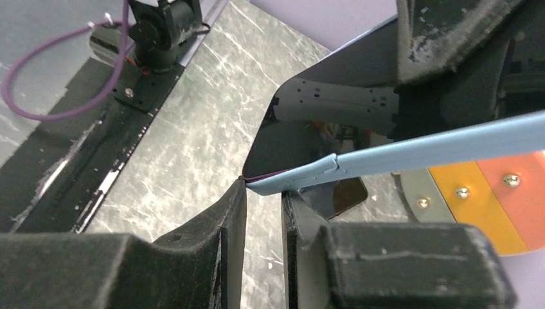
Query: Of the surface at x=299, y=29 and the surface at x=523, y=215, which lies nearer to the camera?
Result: The surface at x=523, y=215 is closest.
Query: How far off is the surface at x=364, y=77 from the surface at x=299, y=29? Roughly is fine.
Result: 62 cm or so.
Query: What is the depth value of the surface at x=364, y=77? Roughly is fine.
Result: Its depth is about 11 cm.
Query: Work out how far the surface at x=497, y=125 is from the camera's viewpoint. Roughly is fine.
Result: I'd estimate 6 cm.
